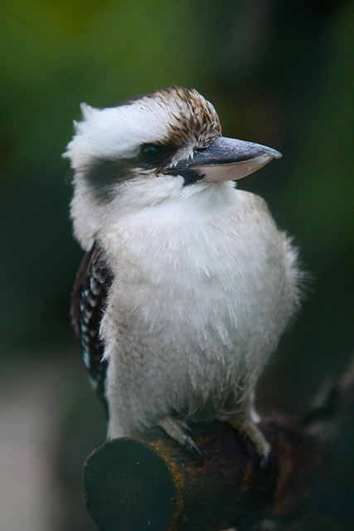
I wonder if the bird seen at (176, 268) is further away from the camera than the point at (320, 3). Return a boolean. False
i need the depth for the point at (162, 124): About 40.5 centimeters.
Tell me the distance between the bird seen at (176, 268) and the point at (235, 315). About 4.8 centimeters.
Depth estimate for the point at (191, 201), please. About 41.5 centimeters.
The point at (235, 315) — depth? About 41.5 centimeters.
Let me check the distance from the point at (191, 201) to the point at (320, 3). About 24.3 centimeters.
